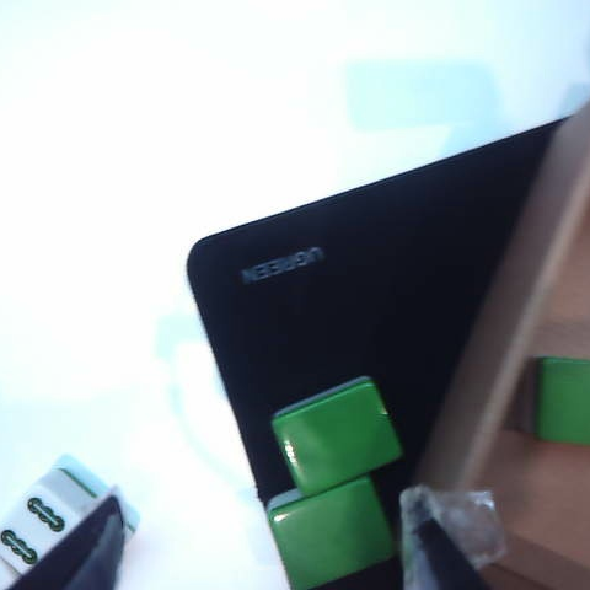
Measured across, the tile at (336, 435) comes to 44 mm.
